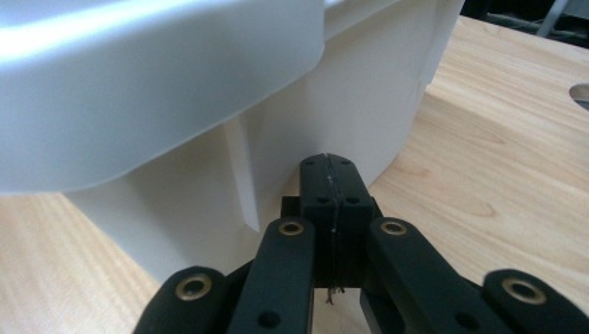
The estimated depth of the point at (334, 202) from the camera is 7.8 centimeters.
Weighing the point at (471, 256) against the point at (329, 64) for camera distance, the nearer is the point at (329, 64).
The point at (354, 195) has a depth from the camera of 8.1 centimeters.
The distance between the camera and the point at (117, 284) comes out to 14.5 centimeters.
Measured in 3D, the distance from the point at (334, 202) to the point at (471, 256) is 11.6 centimeters.
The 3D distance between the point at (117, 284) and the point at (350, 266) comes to 12.3 centimeters.
